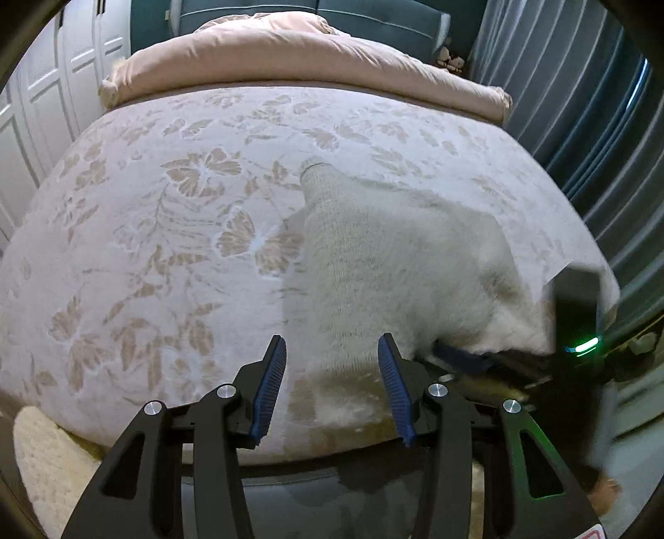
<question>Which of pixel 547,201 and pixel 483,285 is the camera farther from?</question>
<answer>pixel 547,201</answer>
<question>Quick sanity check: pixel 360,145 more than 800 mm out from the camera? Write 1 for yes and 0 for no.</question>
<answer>0</answer>
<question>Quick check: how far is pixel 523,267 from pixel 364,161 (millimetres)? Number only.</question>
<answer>340</answer>
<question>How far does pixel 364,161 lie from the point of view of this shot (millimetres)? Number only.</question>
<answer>421</answer>
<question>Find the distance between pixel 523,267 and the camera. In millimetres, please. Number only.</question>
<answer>356</answer>
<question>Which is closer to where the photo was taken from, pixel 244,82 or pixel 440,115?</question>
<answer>pixel 244,82</answer>
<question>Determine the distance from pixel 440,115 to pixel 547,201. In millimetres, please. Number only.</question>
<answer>478</answer>
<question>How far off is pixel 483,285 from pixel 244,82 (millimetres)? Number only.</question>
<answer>877</answer>
